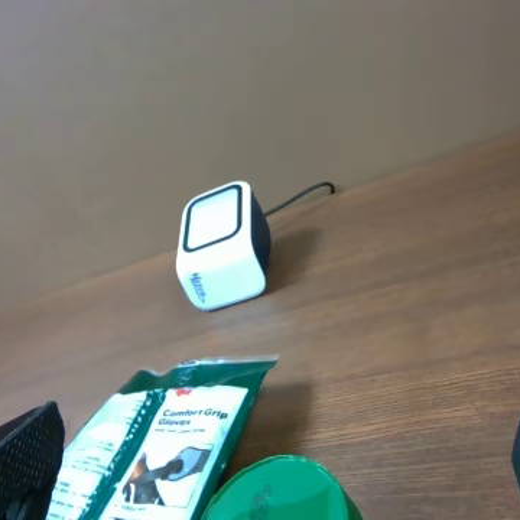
Distance and direction, both horizontal and vertical, from the gripper's aim to the green lid? [inches] -> 0.1 to the left, 3.6 down
Please report the up or down distance, in the wrist camera image, between the gripper's pointing line and the package at (146, 455). [inches] -> 6.3 down
How far is the package at (146, 455) displaced sideways from the gripper fingers? [inches] -> 3.5 to the left
What's the approach distance from the fingertips to the package at (146, 455)? [inches] Just the number. -> 5.5
Tell me the distance between the camera and the green lid. [inches] Just the number. -> 7.4
